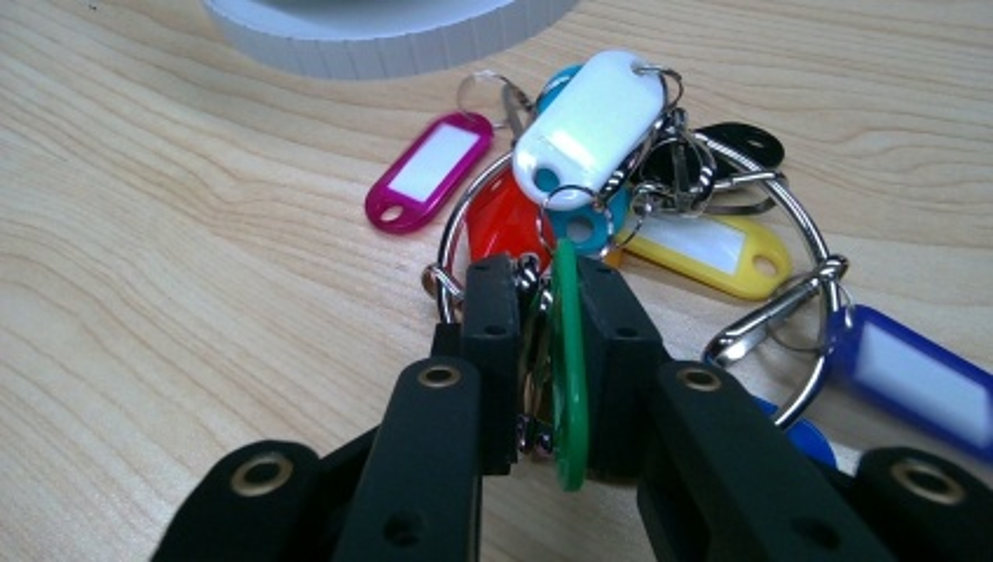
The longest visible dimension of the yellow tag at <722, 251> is 0.04 m.
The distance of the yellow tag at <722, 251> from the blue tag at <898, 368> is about 0.04 m.
